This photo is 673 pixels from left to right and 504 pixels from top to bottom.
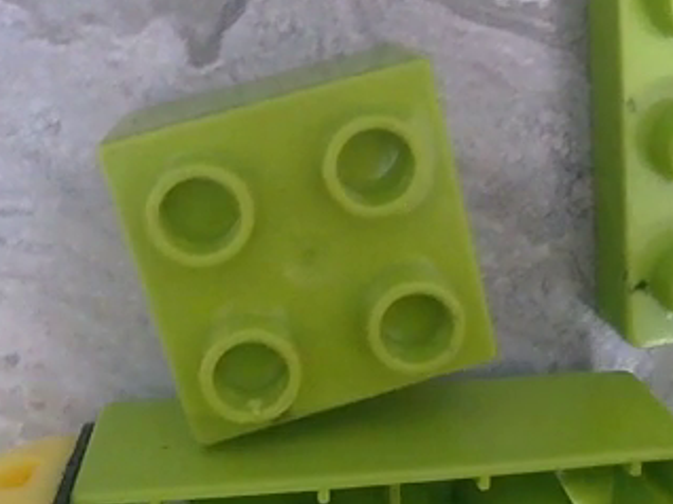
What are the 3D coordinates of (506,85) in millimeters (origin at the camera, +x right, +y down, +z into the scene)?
(20, -20, 96)

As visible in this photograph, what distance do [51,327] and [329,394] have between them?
0.037 m

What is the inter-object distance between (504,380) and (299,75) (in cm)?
4.6

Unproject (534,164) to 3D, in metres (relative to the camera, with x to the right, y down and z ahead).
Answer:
(0.024, -0.011, 0.099)

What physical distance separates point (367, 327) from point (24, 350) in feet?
0.145

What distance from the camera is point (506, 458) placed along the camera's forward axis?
89 millimetres

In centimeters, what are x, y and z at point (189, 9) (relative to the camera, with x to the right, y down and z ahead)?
(-1.6, -2.7, 9.0)

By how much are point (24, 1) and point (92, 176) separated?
2.0cm

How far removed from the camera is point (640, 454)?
0.284 ft

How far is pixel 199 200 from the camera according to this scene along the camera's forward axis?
0.076 m

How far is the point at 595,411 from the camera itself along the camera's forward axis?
0.097 m

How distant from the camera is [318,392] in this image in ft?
0.272

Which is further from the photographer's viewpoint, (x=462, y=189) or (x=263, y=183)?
(x=462, y=189)

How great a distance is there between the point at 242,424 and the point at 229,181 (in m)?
0.026

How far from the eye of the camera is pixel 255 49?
0.092 m

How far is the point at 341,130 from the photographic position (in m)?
0.073

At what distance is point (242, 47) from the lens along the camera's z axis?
9.2 centimetres

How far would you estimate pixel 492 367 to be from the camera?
0.106 meters

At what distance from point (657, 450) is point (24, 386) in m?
0.072

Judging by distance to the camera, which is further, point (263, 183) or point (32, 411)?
point (32, 411)

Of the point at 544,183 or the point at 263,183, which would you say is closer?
the point at 263,183
